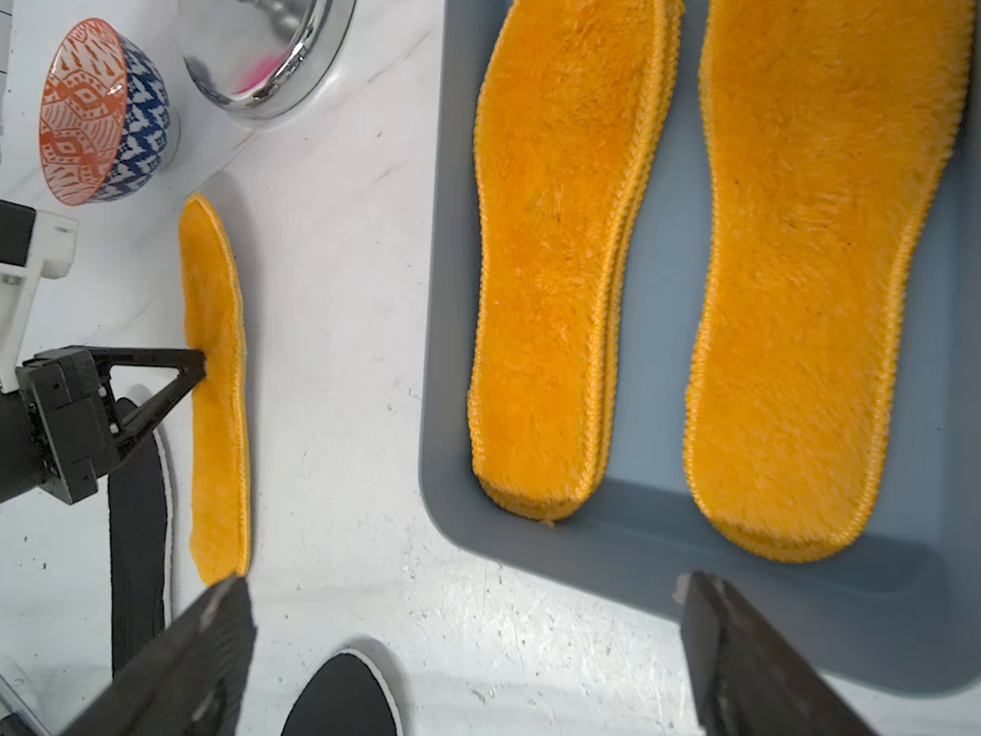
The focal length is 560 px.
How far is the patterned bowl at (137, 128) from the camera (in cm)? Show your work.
Real size ≈ 12.0 cm
Edges: (72, 29), (125, 195)
Size in pixels = √((125 − 72)² + (195 − 29)²) = 174 px
Depth = focal length × real size / size in pixels = 560 × 12.0 / 174 = 38.6 cm
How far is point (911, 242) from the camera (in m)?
0.178
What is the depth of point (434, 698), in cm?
27.8
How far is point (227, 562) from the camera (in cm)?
35.2
